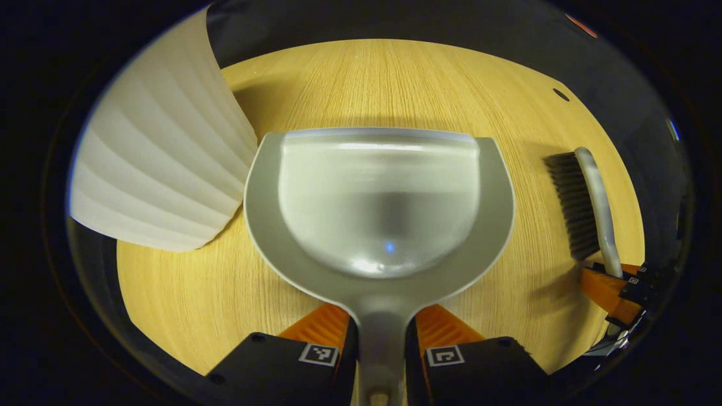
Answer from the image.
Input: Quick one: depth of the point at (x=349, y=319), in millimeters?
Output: Approximately 97 millimeters.
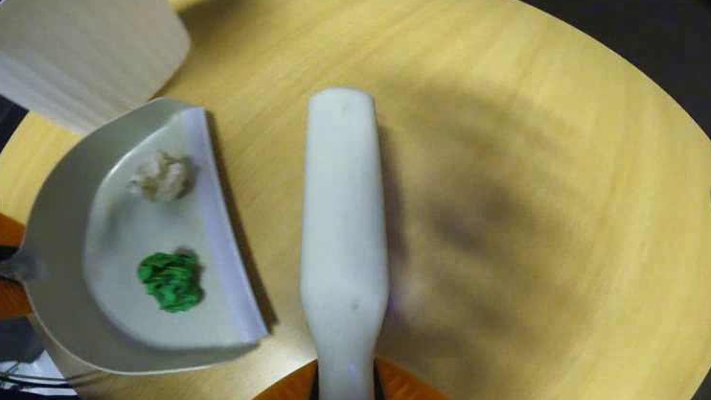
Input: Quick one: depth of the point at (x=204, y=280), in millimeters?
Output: Approximately 173 millimeters.
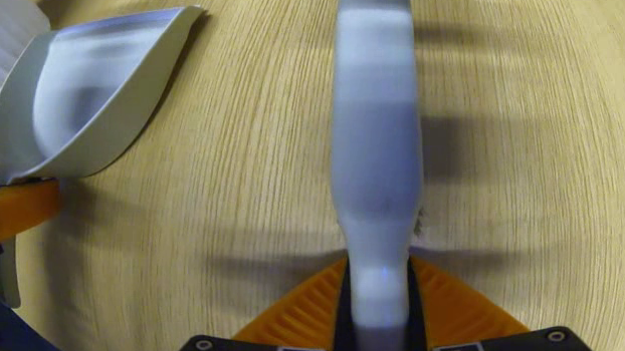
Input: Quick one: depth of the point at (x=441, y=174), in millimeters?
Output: Approximately 156 millimeters.
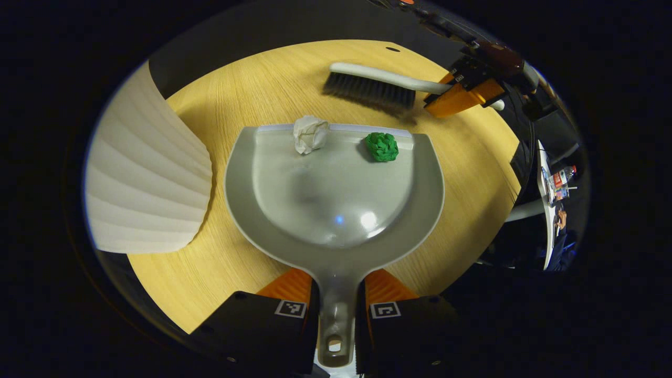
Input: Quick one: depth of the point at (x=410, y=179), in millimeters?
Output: Approximately 162 millimeters.
